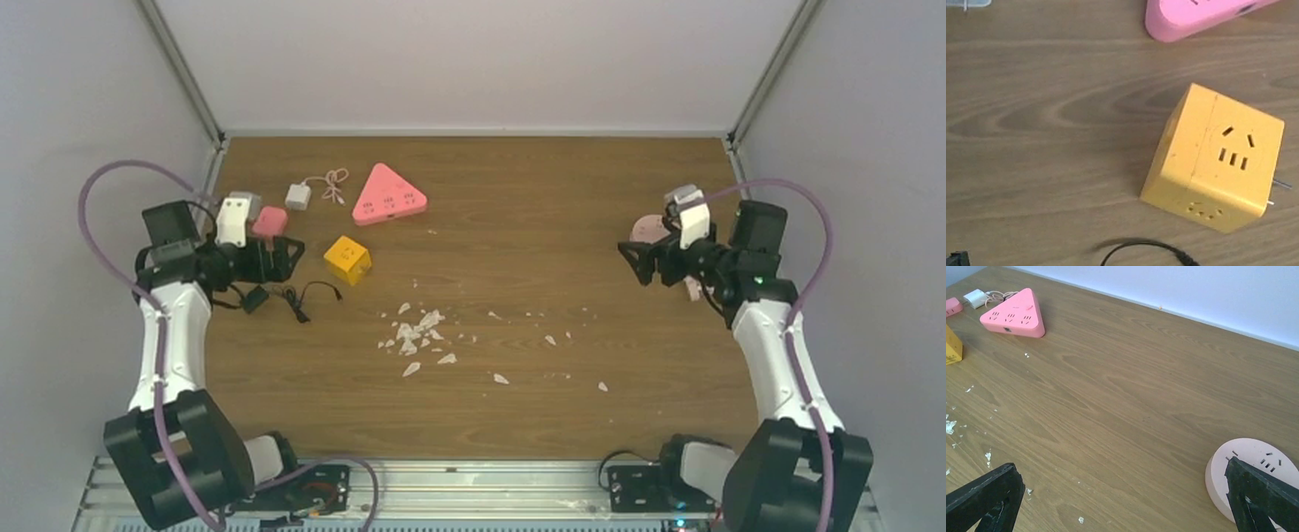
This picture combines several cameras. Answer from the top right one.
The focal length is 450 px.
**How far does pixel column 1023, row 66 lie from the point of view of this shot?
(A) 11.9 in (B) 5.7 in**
A

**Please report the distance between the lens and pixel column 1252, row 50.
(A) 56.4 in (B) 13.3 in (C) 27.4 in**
B

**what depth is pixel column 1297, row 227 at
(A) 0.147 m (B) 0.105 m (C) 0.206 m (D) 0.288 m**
D

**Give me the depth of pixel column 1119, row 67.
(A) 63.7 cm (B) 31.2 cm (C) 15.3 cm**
B

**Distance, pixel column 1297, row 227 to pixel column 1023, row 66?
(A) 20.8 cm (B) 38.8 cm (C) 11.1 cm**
A

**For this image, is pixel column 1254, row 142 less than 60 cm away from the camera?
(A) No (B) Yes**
B

